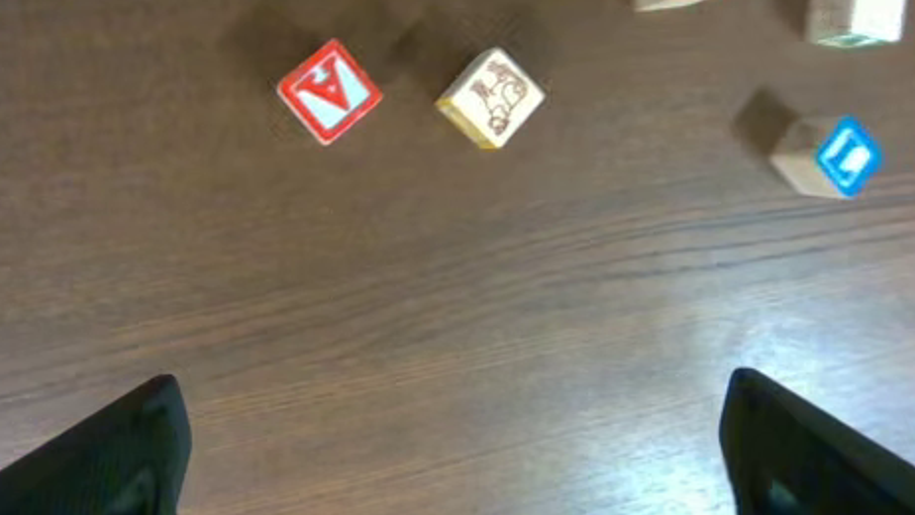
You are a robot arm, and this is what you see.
<question>Is the pale tan block at (490, 100) found on the right side of the jaws from the camera's view? Yes or no?</question>
<answer>Yes</answer>
<question>How far away along the pointing direction is the blue-faced block at (824, 155) from the gripper fingertips?</question>
<answer>Approx. 0.22 m</answer>
<question>Does aligning the hand with the blue-faced block at (824, 155) involve moving right? Yes or no?</question>
<answer>Yes</answer>
